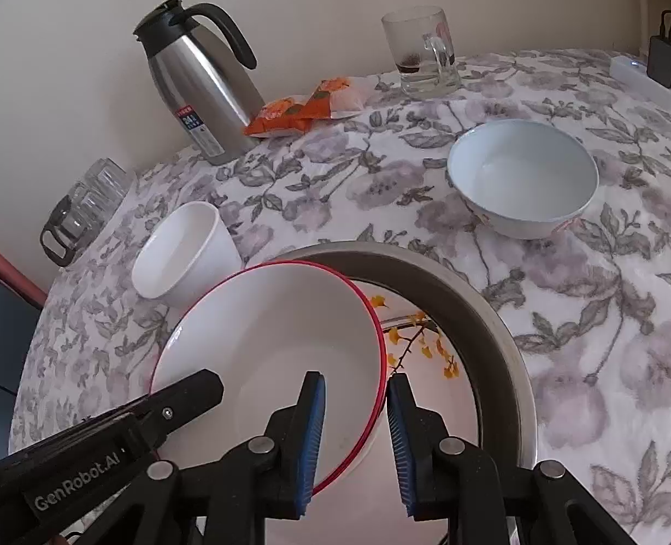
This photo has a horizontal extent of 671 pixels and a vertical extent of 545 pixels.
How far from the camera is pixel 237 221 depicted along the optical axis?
1.251 ft

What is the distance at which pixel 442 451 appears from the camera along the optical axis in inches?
2.81

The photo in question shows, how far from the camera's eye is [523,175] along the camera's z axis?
232 millimetres

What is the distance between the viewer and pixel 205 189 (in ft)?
1.533

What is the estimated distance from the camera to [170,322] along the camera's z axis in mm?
334

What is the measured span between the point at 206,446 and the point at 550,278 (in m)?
0.240

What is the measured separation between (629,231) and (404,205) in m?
0.203

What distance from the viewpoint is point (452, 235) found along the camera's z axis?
0.257m

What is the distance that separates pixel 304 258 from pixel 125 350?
0.285 m

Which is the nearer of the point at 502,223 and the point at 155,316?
the point at 502,223

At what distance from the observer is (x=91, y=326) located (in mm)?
410

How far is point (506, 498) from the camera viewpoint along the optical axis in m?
0.057

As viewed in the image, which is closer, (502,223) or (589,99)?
(502,223)

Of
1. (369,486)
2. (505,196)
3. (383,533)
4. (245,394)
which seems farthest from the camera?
(505,196)

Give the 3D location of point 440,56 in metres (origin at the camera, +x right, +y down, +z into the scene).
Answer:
(0.124, -0.268, 0.336)

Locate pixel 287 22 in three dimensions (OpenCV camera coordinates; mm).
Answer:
(-83, -411, 435)

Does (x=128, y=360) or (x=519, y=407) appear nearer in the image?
(x=519, y=407)

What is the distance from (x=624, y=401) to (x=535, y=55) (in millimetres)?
504

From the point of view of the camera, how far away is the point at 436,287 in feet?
0.557

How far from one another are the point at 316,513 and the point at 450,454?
0.358ft

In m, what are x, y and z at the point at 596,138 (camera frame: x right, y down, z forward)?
(0.267, -0.146, 0.250)

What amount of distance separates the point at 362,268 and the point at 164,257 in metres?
0.252

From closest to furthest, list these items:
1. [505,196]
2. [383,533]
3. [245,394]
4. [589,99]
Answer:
[383,533] < [245,394] < [505,196] < [589,99]
